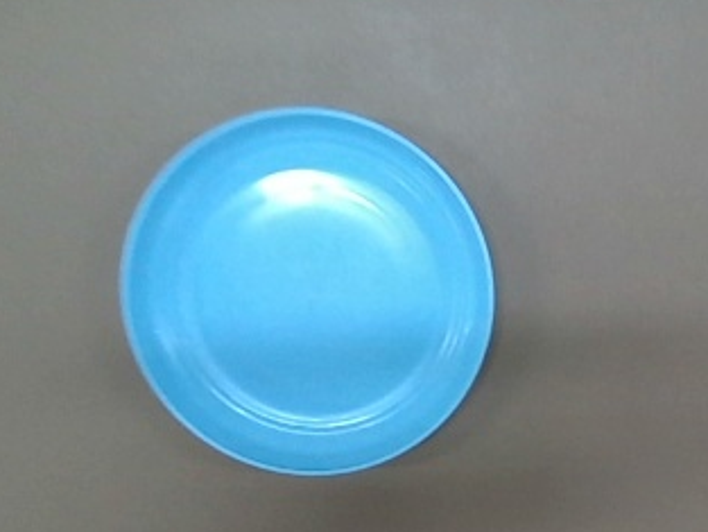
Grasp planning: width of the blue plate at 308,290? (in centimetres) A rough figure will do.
20 cm
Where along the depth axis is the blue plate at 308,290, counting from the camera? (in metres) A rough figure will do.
About 0.48 m from the camera.
